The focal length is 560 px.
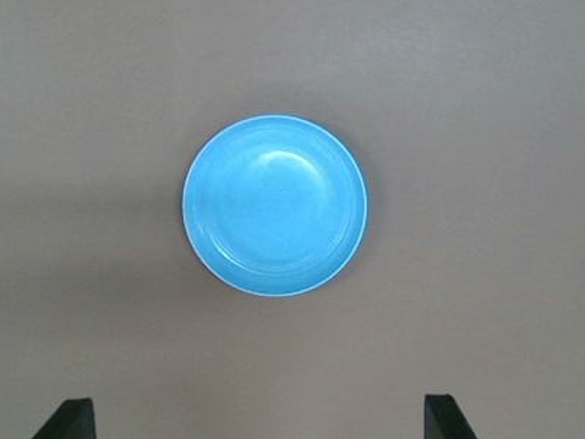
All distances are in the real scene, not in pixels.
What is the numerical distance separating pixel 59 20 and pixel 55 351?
0.376 meters

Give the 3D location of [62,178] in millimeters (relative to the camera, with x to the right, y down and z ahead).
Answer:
(-255, -46, 620)

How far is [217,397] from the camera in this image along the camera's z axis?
67.1 cm

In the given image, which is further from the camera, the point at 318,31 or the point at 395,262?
the point at 395,262

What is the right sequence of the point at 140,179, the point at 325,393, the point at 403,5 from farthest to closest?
the point at 325,393 → the point at 140,179 → the point at 403,5

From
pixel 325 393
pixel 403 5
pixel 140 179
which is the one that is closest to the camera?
pixel 403 5

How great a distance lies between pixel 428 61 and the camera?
59.0 centimetres

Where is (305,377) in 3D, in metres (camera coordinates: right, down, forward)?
(0.015, 0.186, 0.665)

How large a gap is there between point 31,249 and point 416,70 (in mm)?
474

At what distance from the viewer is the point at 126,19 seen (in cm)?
58.5

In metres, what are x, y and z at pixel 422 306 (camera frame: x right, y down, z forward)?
(0.150, 0.100, 0.645)

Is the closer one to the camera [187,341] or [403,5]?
[403,5]

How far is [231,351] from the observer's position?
0.659 m

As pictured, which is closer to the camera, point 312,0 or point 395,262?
point 312,0

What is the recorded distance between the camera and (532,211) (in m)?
0.621

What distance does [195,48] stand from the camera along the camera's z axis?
591mm

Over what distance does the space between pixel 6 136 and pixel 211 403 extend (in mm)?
385

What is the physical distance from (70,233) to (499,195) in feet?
1.584

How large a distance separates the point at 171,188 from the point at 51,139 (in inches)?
5.56

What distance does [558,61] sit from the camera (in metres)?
0.588

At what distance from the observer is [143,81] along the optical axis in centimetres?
59.8

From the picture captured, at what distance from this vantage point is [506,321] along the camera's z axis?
0.648 meters

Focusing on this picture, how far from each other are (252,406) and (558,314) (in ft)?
1.229
